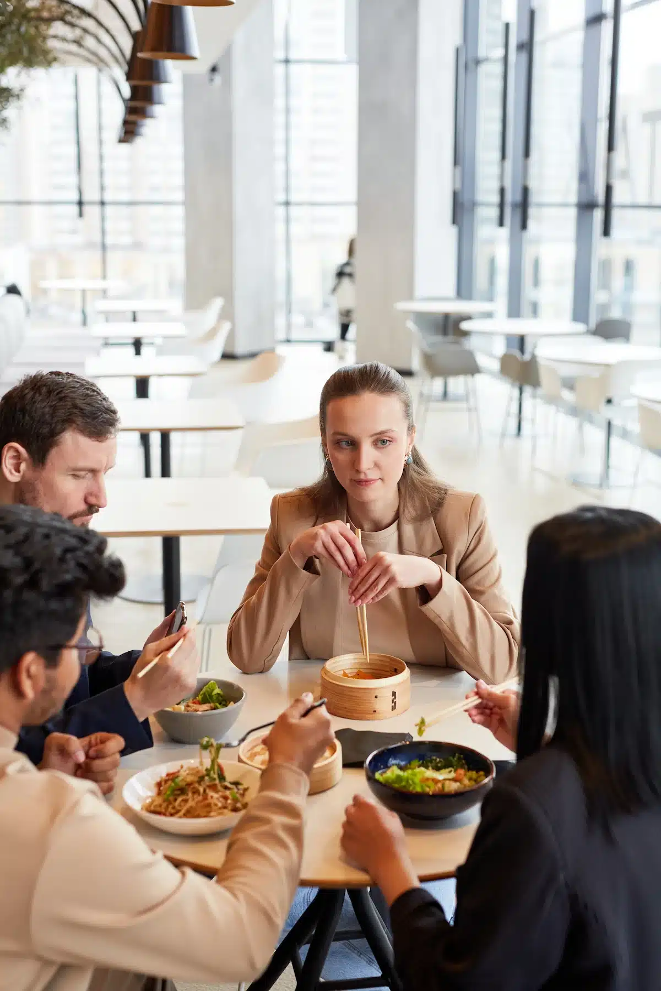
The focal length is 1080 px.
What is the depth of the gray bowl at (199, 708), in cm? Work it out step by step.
Endpoints: (155, 714), (239, 714)
Real span ~ 13.6 cm
Apparent span = 239 - 155 = 84 px
Distance = focal length * real span / apparent span = 1080 * 13.6 / 84 = 174.9 cm
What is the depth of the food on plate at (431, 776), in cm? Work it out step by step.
Endpoints: (381, 783), (484, 772)
Real span ~ 14.8 cm
Apparent span = sqrt((484 - 381)**2 + (783 - 772)**2) = 104 px
Distance = focal length * real span / apparent span = 1080 * 14.8 / 104 = 153.7 cm
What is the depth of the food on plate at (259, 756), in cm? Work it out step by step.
Endpoints: (238, 753), (341, 758)
Real span ~ 15.7 cm
Apparent span = sqrt((341 - 238)**2 + (758 - 753)**2) = 103 px
Distance = focal length * real span / apparent span = 1080 * 15.7 / 103 = 164.6 cm
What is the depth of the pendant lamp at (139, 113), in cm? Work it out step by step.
Endpoints: (125, 110), (154, 114)
Real span ~ 15.6 cm
Apparent span = sqrt((154 - 125)**2 + (114 - 110)**2) = 29 px
Distance = focal length * real span / apparent span = 1080 * 15.6 / 29 = 581.0 cm
